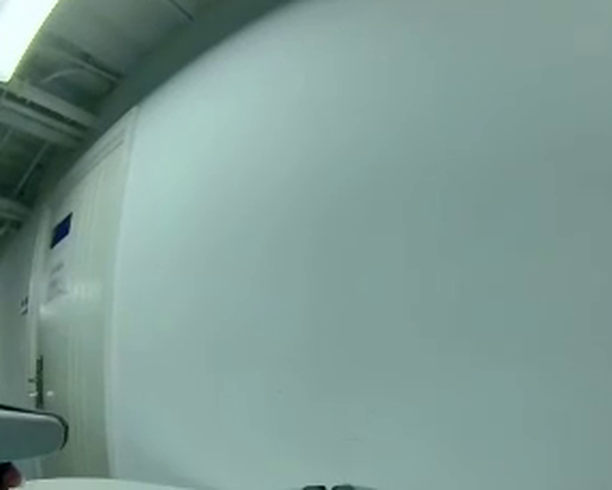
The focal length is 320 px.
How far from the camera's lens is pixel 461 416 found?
396mm

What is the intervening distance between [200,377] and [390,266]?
0.499 metres

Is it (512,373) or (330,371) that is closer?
(512,373)

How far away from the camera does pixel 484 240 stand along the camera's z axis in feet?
1.523

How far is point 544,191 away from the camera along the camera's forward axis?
437 millimetres

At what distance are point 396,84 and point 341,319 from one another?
0.481 m

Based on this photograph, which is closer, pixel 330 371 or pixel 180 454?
pixel 330 371

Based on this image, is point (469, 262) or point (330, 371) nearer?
point (469, 262)

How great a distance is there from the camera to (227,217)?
0.779 meters

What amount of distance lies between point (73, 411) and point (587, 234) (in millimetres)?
1674

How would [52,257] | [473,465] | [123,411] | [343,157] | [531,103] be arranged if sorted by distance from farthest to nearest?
[52,257]
[123,411]
[343,157]
[531,103]
[473,465]

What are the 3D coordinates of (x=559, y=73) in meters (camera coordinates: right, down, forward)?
(0.428, -0.331, 0.475)

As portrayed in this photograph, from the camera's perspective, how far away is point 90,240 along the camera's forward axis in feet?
4.014

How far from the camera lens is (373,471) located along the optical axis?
431 mm

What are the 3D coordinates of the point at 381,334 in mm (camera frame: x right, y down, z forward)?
(124, 144, 503)

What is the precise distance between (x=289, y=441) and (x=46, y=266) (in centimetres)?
174.0

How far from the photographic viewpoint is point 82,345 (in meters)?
1.088

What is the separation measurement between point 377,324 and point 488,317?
0.582 feet

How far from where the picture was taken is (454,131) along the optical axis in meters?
0.546

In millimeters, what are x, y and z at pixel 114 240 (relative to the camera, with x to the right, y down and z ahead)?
(-673, -41, 1089)

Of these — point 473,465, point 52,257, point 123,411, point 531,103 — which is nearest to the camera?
point 473,465

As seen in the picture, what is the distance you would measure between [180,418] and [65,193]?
4.988ft

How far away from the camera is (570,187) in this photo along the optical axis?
1.370 ft
